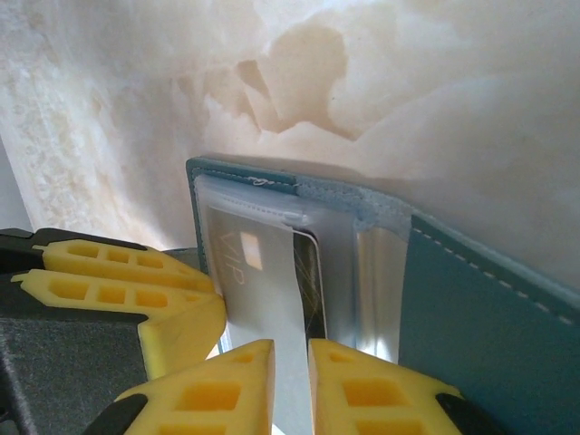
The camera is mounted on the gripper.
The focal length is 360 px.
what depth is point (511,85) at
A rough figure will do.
0.06 metres
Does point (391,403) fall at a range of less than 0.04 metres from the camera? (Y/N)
N
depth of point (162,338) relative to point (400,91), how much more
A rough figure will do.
0.03 metres
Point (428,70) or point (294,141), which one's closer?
point (428,70)
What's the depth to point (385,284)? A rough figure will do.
0.09 metres
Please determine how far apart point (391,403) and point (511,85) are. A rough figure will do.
0.06 metres
